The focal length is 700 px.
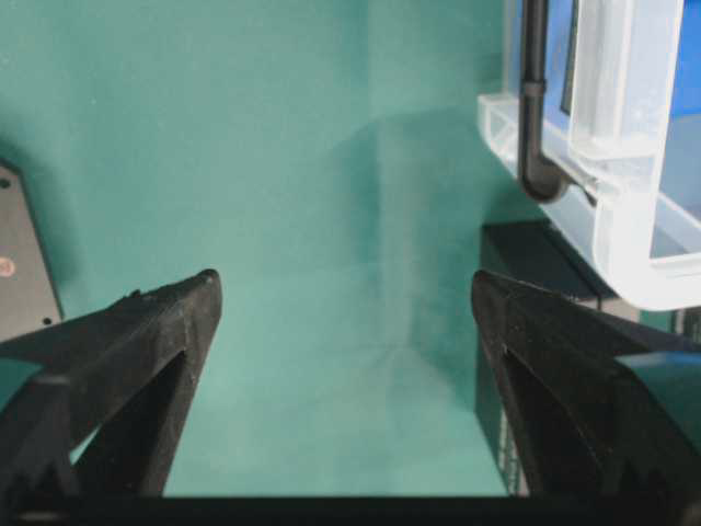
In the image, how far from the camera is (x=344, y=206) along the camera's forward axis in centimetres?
38.9

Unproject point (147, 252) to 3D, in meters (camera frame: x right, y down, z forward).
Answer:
(-0.106, -0.003, 0.386)

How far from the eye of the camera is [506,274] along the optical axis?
1.218 feet

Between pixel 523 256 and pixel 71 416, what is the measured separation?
31.4cm

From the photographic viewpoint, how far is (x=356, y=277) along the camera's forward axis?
41.2 centimetres

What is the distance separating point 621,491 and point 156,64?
304 millimetres

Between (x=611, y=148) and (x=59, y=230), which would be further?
(x=59, y=230)

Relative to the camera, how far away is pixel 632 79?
0.205 m

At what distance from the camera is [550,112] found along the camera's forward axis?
280 mm

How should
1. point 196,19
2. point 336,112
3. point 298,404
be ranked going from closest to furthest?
1. point 196,19
2. point 336,112
3. point 298,404

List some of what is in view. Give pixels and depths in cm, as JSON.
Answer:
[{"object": "case", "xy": [613, 164], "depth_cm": 21.8}]

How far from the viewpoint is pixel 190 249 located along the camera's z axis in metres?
0.389

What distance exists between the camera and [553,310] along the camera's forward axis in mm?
129

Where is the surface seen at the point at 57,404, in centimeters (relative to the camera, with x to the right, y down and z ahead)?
(-3.7, 1.9, 9.1)

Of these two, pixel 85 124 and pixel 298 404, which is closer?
pixel 85 124

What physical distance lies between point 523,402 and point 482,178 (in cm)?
27.2

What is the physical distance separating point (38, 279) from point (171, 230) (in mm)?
73

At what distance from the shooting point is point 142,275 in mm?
393
